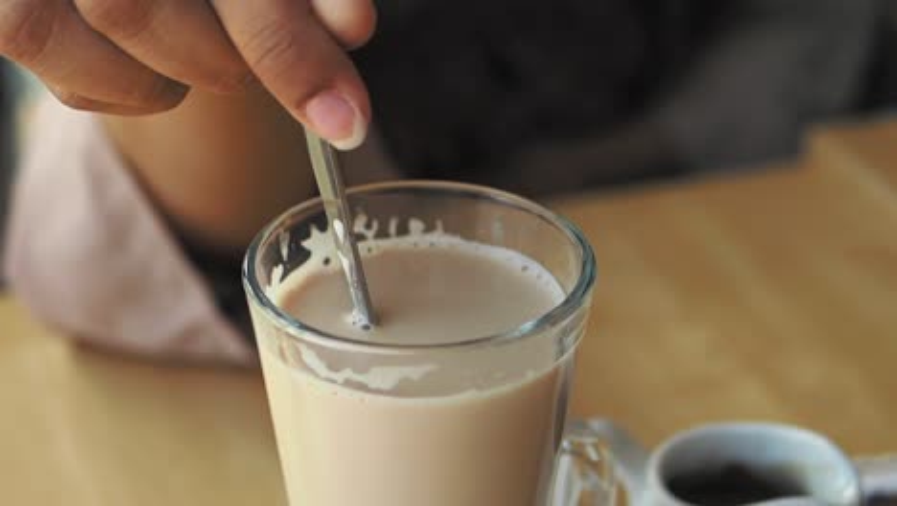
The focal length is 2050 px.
Euclidean the glass rim at (453, 345)–the metal spoon at (342, 225) (m) = 0.044
sensor-to-glass rim distance (m) = 0.447
camera depth of the metal spoon (m) = 0.470
the glass rim max extent (m) = 0.079
